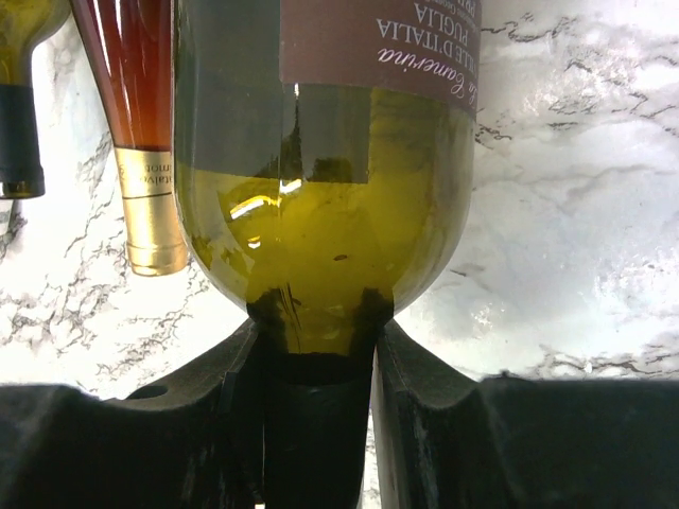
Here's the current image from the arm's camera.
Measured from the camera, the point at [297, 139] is 3.4 in away.
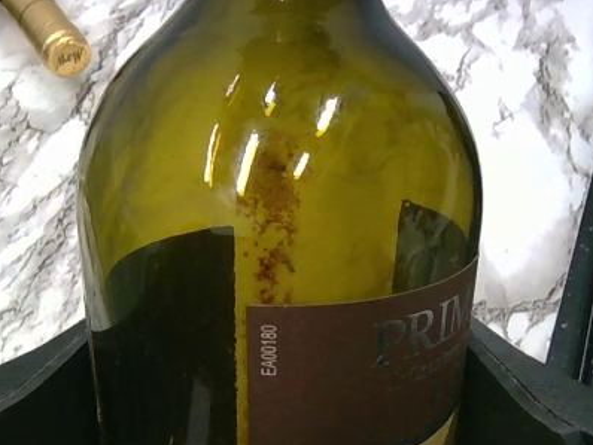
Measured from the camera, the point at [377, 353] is 3.3 in away.
